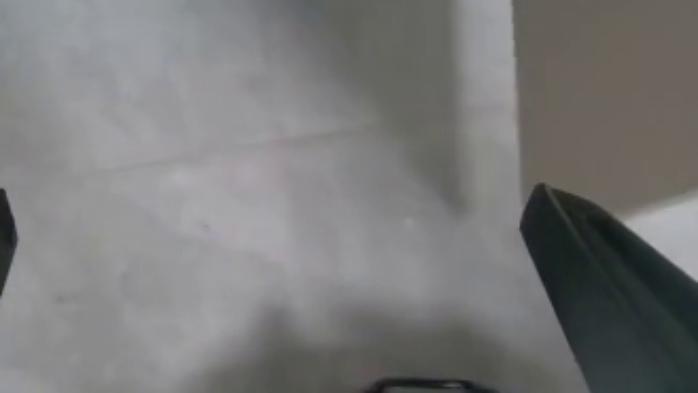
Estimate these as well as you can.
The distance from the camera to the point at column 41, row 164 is 75.0 cm.
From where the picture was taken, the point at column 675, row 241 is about 78.4 cm away.
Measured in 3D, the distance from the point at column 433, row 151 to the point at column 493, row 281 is 15.5 cm.
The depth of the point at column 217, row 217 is 75.6 cm.
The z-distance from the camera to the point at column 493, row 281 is 76.3 cm.
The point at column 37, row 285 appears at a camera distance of 72.0 cm.
